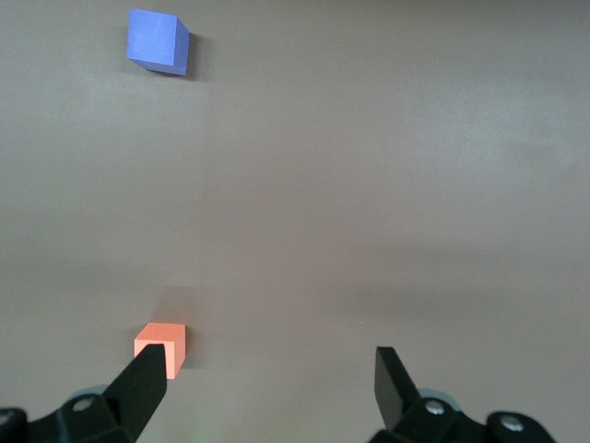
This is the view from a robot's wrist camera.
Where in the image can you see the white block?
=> Not found.
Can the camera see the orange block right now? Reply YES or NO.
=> YES.
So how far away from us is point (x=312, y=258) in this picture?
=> 22.8in.
